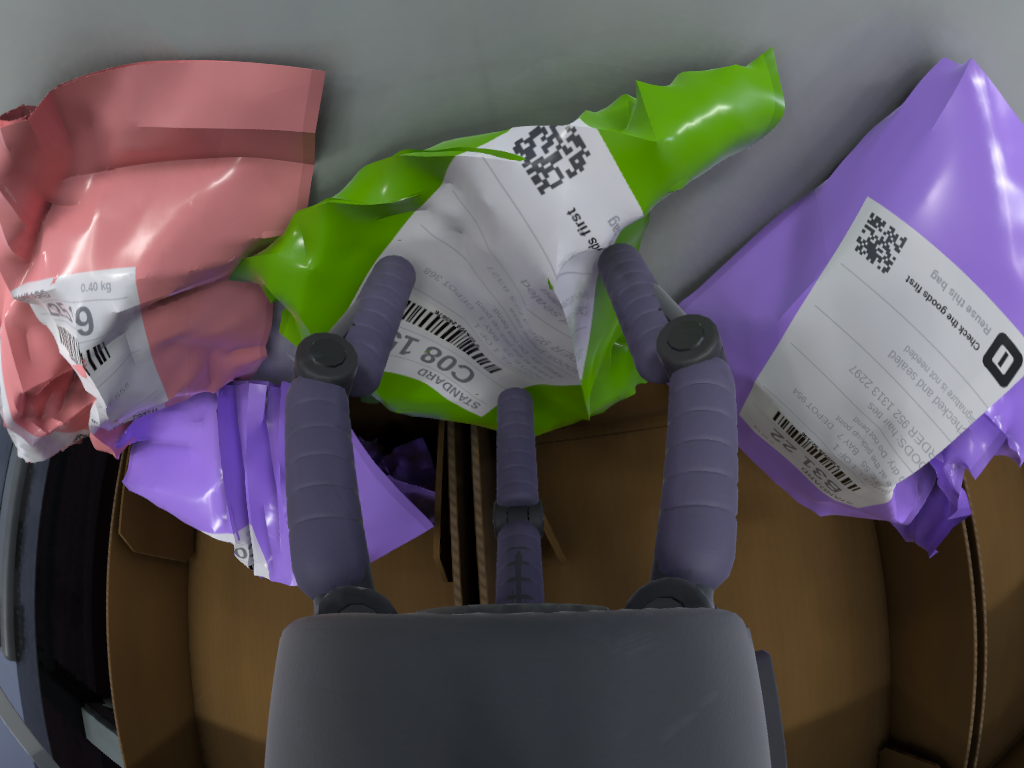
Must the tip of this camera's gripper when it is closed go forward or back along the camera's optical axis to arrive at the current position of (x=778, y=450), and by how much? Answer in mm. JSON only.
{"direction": "forward", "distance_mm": 29}

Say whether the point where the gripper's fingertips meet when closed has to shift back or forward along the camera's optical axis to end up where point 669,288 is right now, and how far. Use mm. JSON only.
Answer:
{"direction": "forward", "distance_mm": 35}

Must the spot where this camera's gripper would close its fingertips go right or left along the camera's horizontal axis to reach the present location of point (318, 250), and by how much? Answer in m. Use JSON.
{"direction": "left", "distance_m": 0.057}

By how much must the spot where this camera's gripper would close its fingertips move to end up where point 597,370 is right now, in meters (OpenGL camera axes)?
(0.036, -0.010, -0.040)

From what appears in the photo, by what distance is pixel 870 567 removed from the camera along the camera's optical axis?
0.208m

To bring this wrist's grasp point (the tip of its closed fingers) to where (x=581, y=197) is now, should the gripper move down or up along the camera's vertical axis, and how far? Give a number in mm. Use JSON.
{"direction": "up", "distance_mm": 24}

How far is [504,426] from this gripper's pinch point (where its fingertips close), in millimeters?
36

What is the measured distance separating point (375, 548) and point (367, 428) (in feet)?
0.360

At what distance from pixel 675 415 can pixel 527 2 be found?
95 mm

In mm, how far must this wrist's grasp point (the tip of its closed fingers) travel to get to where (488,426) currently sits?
75

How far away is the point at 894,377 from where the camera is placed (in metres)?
0.088

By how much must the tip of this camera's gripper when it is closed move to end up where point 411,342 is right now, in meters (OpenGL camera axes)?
(-0.037, 0.000, -0.020)

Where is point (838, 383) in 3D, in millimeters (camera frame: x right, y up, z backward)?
(108, 0, -106)

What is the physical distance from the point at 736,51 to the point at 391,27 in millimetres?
86

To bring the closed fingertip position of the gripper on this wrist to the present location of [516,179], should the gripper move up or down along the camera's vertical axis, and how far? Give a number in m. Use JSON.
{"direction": "up", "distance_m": 0.029}

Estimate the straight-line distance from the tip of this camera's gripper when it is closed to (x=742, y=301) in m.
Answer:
0.089

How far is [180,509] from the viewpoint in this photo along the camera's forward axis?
171mm

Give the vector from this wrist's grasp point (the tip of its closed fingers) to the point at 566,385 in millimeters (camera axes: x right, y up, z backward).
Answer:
(20, -16, -13)

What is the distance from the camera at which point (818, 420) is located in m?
0.119

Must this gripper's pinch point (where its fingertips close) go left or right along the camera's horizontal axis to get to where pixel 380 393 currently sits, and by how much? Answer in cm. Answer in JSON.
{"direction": "left", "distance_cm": 5.3}
